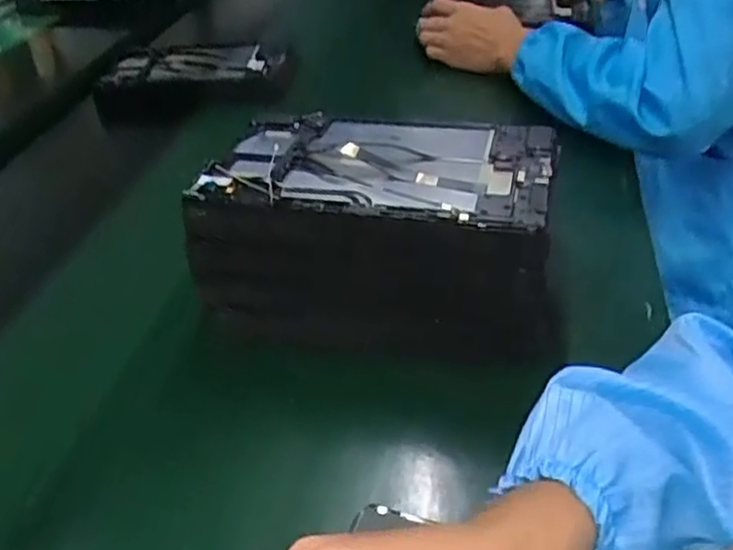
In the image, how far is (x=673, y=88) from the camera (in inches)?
26.21

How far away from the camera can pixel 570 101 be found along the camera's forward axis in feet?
2.554

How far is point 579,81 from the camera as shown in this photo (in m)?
0.740

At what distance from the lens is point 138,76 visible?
97.4 centimetres

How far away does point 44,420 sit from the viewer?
94.6 cm

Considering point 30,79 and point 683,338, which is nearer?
point 683,338

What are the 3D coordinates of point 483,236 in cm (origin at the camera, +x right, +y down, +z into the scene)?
(7.2, -2.4, 45.1)

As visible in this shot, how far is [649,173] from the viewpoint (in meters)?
0.756

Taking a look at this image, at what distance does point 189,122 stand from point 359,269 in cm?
55.6

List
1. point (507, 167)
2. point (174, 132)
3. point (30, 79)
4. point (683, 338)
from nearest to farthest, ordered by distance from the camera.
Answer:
1. point (683, 338)
2. point (507, 167)
3. point (174, 132)
4. point (30, 79)

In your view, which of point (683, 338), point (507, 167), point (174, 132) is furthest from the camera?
point (174, 132)

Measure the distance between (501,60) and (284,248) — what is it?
54.4 centimetres

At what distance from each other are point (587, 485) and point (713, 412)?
0.257 feet

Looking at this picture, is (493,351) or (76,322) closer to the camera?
(493,351)

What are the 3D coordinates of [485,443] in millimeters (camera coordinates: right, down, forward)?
(91, 130, 564)

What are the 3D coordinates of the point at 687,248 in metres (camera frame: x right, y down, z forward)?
(0.367, -0.030, 0.839)

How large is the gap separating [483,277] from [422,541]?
0.794ft

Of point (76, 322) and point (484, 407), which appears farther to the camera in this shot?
point (76, 322)

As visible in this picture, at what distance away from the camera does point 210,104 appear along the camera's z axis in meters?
0.913

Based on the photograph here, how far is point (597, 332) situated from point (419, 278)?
0.151 metres

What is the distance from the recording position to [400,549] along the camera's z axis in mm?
253

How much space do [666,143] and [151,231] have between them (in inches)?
21.55

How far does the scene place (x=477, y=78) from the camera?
0.959 m
